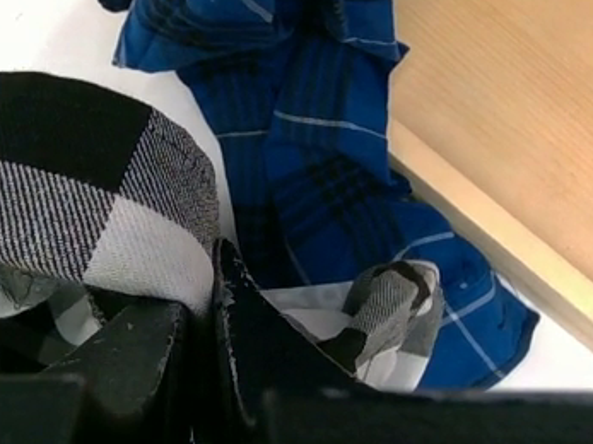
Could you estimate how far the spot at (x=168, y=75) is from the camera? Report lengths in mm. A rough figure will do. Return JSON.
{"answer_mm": 395}

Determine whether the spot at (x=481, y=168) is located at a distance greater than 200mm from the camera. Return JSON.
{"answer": true}

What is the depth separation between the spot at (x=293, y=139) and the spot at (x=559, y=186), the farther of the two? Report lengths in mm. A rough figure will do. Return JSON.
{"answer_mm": 59}

